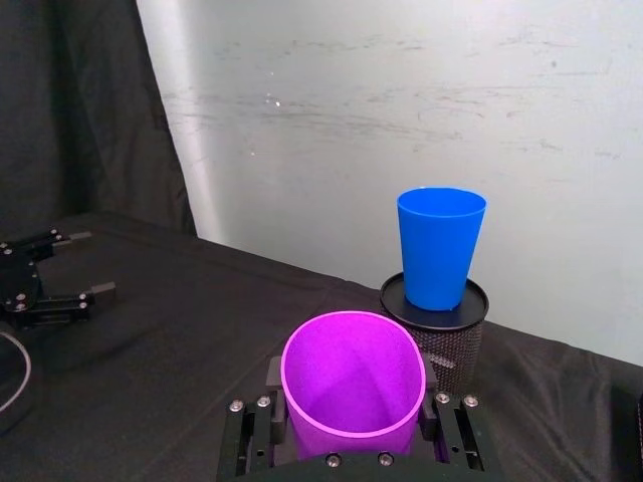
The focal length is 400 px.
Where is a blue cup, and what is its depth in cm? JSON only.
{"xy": [440, 218], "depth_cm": 26.1}
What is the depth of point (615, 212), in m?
0.583
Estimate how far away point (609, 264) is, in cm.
61.5
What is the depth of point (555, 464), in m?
0.285
